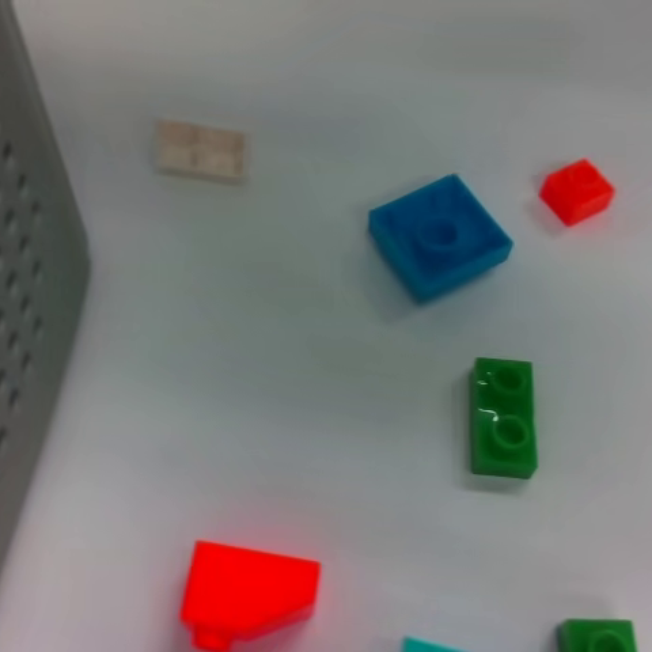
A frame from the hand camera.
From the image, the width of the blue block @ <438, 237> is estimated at 34 millimetres.
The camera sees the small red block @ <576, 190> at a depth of 262 millimetres.
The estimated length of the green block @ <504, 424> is 32 millimetres.
